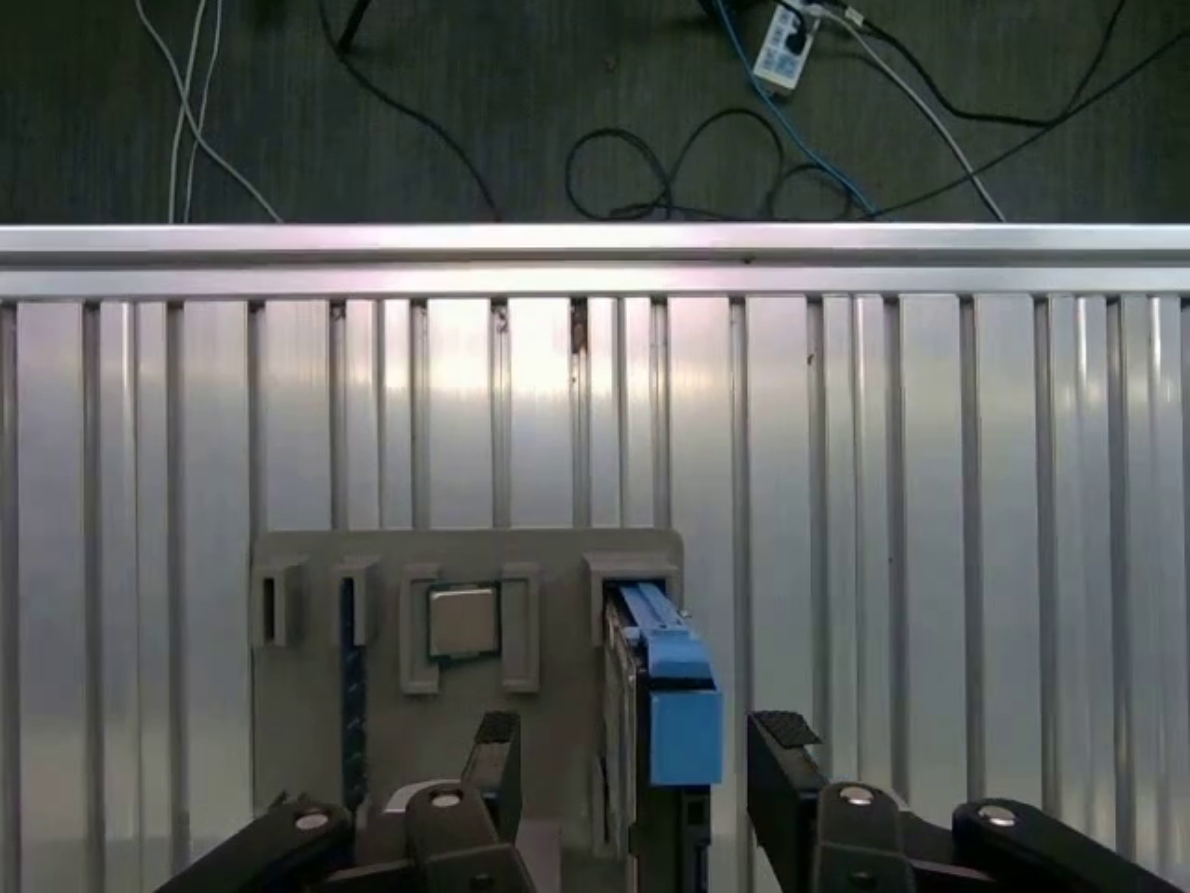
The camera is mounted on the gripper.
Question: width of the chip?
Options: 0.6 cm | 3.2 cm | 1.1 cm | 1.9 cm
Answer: 3.2 cm

